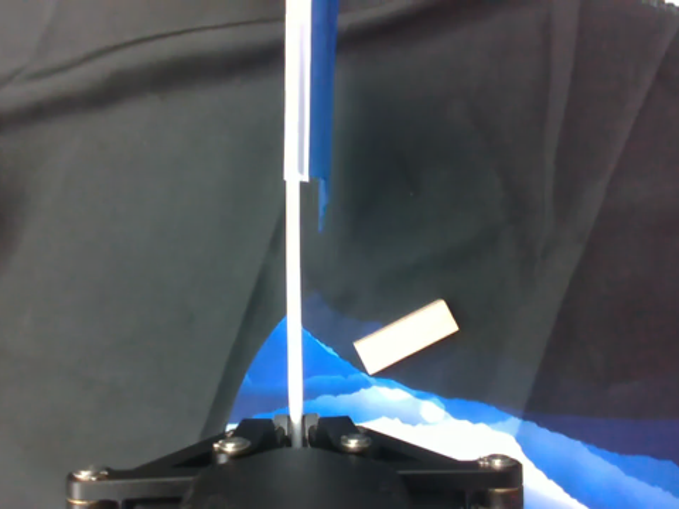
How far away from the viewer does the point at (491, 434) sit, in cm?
48.7 cm.
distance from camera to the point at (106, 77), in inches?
18.7 in.
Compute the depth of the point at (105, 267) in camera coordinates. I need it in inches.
18.6 in.
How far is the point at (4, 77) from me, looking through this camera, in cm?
47.0 cm.
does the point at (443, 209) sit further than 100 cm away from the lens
No.
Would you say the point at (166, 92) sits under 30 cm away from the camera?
No.
